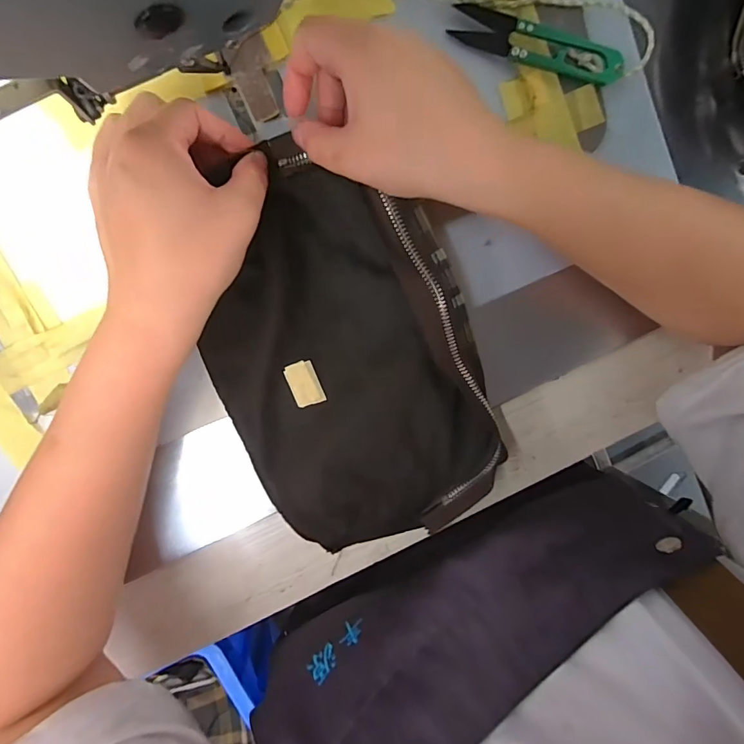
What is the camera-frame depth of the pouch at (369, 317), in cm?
26.9
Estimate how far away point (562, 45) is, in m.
0.260
